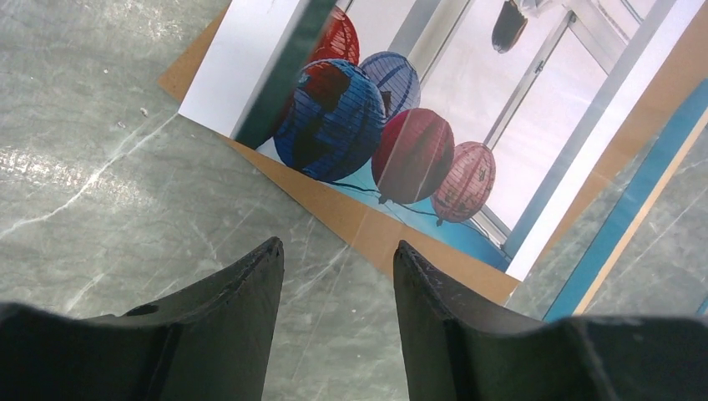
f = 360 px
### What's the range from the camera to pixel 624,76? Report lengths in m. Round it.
0.28 m

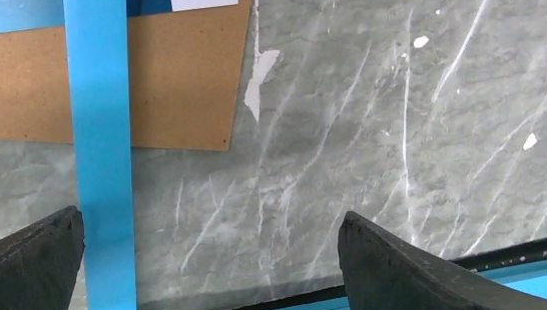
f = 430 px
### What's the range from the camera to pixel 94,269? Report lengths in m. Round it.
0.18 m

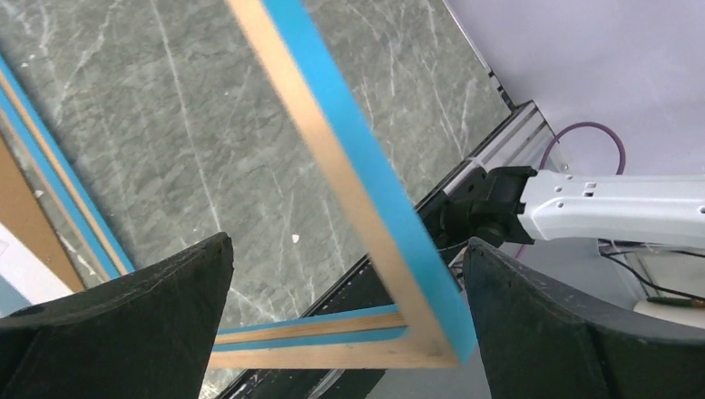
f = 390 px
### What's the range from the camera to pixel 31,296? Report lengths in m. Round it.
0.34 m

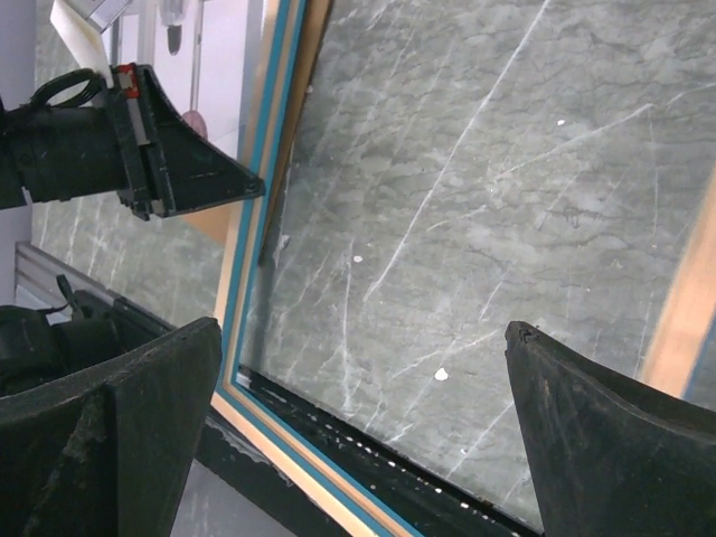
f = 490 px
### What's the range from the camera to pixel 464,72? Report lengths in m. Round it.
0.31 m

